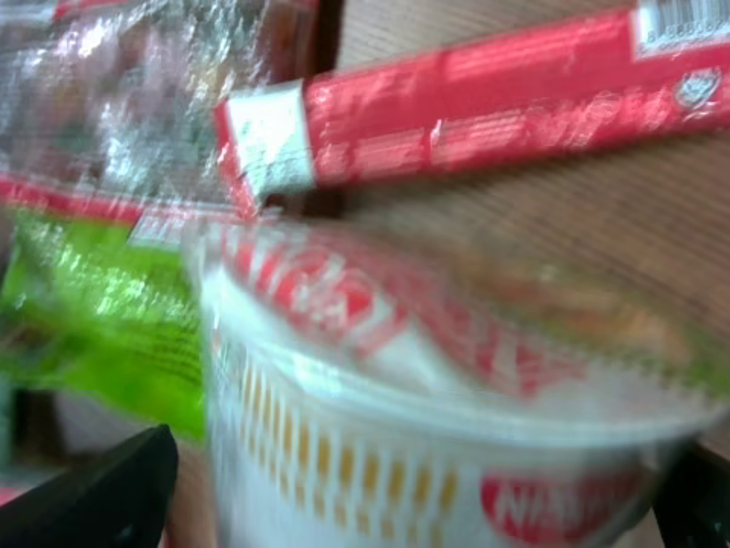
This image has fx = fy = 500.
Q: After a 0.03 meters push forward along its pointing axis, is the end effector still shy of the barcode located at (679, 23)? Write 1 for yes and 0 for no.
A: 1
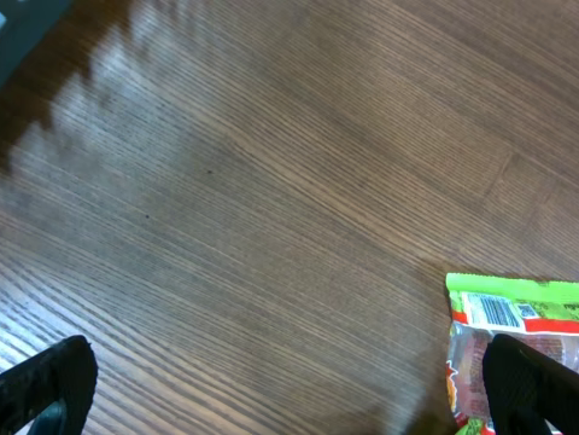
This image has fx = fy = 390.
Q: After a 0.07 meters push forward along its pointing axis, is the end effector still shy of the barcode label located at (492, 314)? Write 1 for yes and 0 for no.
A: 1
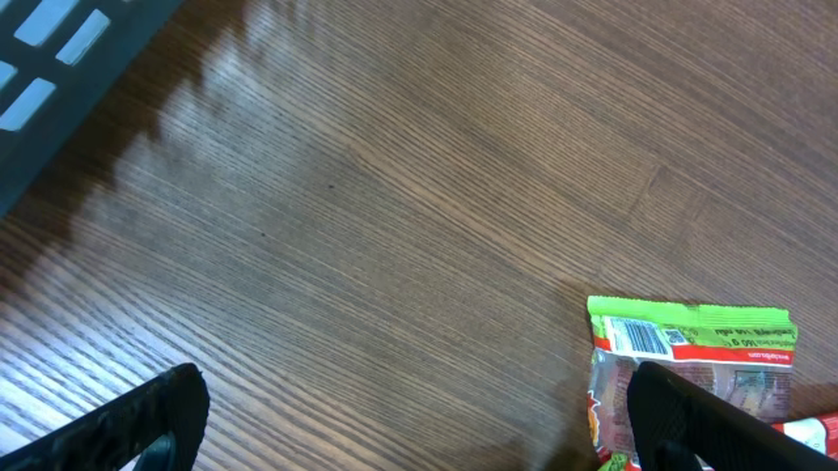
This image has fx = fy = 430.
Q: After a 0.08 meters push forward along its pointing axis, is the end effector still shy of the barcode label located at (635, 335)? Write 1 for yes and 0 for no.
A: 1
